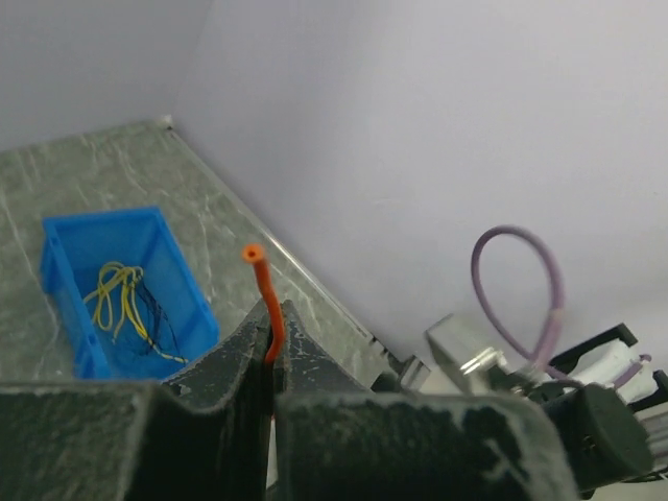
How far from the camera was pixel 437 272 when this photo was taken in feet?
2.58

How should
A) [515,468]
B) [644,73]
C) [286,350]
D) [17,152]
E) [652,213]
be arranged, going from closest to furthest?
[515,468] < [286,350] < [644,73] < [652,213] < [17,152]

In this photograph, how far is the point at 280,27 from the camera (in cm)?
74.4

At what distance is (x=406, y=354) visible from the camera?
2.923ft

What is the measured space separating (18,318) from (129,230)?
0.18 meters

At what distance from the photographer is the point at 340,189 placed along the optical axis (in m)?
0.81

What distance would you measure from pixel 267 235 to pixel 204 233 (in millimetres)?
133

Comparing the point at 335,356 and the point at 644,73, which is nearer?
the point at 644,73

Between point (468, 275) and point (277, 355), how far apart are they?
0.70 m

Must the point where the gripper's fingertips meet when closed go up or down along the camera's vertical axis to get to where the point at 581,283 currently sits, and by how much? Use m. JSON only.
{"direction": "down", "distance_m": 0.029}

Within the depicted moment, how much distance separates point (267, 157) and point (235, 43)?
0.687 ft

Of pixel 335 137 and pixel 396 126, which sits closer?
pixel 396 126

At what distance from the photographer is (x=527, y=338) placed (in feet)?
2.49

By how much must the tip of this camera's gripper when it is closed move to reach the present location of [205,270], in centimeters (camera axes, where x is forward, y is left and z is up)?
(59.2, 19.8, -1.6)

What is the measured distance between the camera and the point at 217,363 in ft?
0.29

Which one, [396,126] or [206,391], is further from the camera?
[396,126]

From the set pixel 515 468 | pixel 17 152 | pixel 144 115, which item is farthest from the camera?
pixel 144 115

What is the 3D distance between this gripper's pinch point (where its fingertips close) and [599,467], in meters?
0.24

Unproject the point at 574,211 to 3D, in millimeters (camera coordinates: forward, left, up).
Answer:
(648, -329, 54)

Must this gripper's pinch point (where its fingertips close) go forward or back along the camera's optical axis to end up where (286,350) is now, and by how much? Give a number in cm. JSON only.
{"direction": "back", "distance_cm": 5.0}

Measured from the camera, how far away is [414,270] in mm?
807

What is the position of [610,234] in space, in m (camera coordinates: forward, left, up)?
(0.639, -0.371, 0.022)

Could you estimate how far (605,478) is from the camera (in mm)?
279

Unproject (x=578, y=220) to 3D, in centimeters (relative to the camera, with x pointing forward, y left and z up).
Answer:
(65.0, -33.6, 4.1)

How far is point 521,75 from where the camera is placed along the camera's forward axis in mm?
612

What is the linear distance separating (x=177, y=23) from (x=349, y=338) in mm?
633

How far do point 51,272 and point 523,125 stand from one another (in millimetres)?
652
